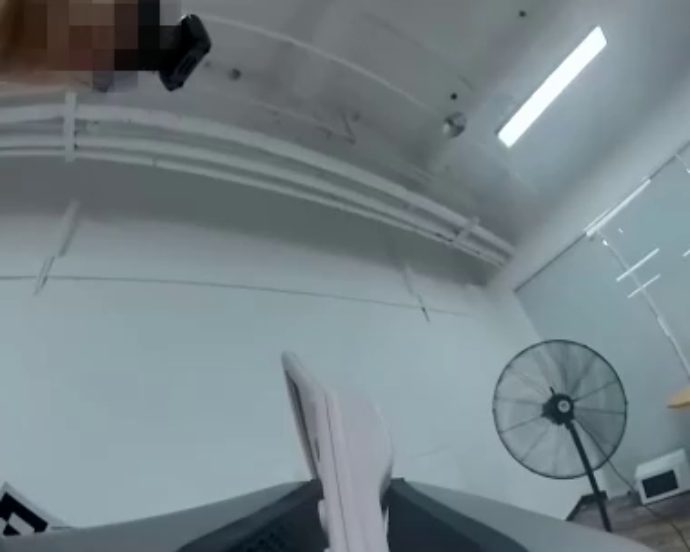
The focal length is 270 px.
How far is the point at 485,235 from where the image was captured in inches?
95.10

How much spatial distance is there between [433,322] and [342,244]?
37.06 inches

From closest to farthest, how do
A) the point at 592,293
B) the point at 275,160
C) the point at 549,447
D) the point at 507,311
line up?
1. the point at 549,447
2. the point at 275,160
3. the point at 592,293
4. the point at 507,311

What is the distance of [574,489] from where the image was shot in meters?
1.454

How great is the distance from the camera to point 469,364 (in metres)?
1.907

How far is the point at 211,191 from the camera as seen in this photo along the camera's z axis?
196.8cm

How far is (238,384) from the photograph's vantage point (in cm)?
112.7

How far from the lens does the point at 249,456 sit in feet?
3.047

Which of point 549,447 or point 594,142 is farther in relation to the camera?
point 594,142

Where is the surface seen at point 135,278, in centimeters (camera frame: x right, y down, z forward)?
(-106.4, -3.1, 124.3)

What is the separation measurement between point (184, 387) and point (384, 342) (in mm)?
1148

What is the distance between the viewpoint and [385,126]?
248.5cm

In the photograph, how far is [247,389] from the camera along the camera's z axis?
3.699ft

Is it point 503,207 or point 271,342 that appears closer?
point 271,342

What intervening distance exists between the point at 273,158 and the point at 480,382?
6.878 ft

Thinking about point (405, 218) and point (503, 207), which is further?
point (503, 207)

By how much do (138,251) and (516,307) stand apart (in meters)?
3.154

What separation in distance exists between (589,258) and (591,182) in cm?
79.2

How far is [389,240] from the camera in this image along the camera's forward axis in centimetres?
258.8

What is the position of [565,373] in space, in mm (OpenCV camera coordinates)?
(1216, 480, 1167)

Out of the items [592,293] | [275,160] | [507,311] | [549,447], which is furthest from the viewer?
[507,311]

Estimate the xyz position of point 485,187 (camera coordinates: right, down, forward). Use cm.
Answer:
(157.4, -106.4, 294.2)

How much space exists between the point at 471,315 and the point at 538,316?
72.4cm
